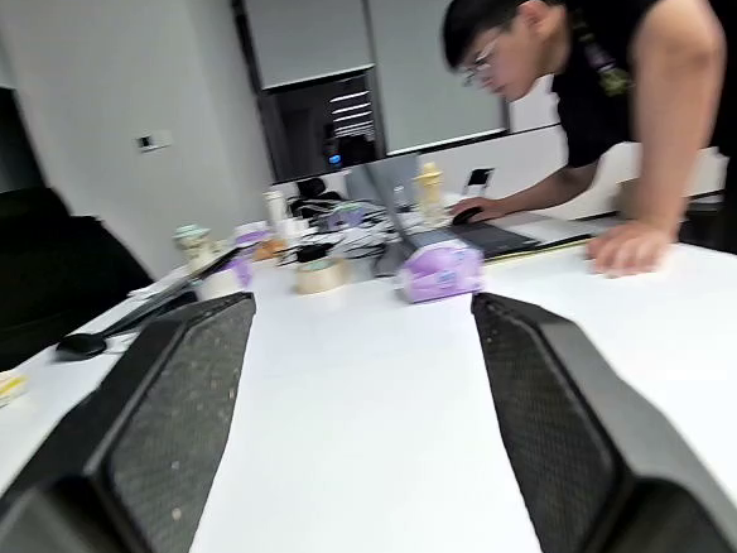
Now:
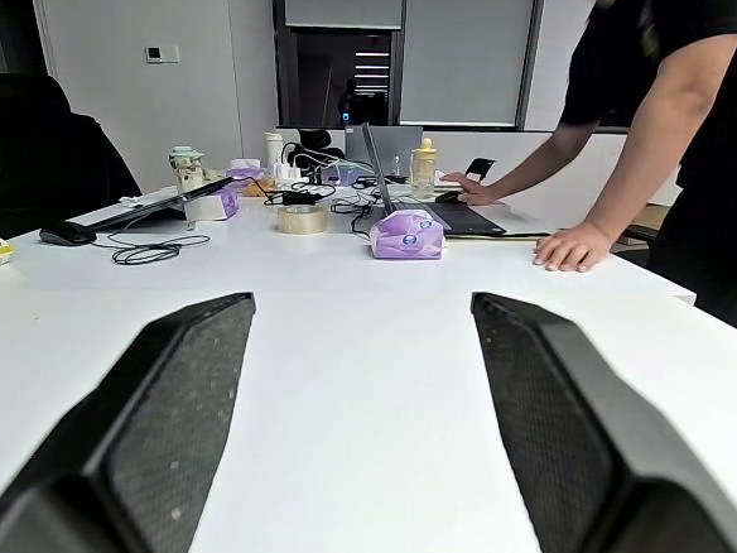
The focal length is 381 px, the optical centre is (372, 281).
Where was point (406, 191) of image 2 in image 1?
[416, 219]
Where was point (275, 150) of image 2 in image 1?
[277, 208]
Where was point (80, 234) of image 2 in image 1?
[92, 344]
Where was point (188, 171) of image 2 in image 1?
[195, 249]
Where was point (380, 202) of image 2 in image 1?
[395, 237]
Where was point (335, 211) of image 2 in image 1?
[350, 257]
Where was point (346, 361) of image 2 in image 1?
[423, 458]
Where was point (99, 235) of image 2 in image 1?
[112, 341]
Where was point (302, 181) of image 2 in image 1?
[309, 232]
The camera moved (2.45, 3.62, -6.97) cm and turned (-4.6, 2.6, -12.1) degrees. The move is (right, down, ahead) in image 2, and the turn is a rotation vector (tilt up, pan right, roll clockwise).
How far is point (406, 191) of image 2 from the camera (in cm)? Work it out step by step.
Match in image 1: (416, 219)
Lens distortion: small
Without the rotation = (416, 219) rotated by (4.6, -2.6, 12.1) degrees = (415, 197)
Disparity in x = 415 − 406 = 9 px, too small to triangulate
Depth by eye ≈ 130.6 cm
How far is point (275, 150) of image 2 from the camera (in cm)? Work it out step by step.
Match in image 1: (277, 208)
Lens distortion: small
Without the rotation = (277, 208) rotated by (4.6, -2.6, 12.1) degrees = (278, 154)
Disparity in y = 154 − 150 = 4 px, too small to triangulate
Depth by eye ≈ 162.7 cm
